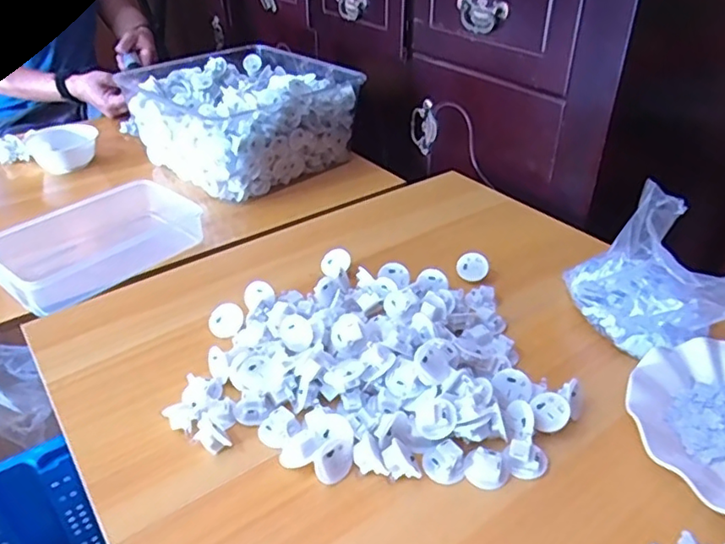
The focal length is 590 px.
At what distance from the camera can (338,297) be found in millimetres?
584

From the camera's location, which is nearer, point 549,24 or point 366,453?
point 366,453

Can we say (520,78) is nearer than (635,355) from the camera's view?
No

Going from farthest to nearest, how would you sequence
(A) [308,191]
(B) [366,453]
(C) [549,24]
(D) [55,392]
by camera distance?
1. (A) [308,191]
2. (C) [549,24]
3. (D) [55,392]
4. (B) [366,453]

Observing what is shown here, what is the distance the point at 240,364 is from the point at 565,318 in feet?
1.066

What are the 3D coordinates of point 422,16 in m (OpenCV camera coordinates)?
(0.091, -0.389, 0.900)

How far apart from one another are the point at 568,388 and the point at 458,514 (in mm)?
143

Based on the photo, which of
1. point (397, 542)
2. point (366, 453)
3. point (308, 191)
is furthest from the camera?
point (308, 191)

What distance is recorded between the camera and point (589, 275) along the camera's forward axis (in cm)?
57.3

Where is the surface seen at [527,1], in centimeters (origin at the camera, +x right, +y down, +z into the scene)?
(20.6, -33.7, 73.6)

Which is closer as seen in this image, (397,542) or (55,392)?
(397,542)

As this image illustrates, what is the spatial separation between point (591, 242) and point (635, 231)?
0.179 metres

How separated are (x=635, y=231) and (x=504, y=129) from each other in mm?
352

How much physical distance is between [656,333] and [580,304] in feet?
0.234

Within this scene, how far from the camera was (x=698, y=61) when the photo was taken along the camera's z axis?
45.39 inches

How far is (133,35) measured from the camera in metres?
1.285

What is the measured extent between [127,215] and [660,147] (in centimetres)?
99.0

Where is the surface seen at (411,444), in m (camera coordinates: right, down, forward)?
(0.037, 0.133, 0.456)

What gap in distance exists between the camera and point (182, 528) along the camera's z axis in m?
0.409

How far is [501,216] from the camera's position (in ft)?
2.490

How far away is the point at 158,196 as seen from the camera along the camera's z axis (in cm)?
84.7

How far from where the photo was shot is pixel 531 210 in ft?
2.542

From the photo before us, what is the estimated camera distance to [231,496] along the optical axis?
43.0 cm
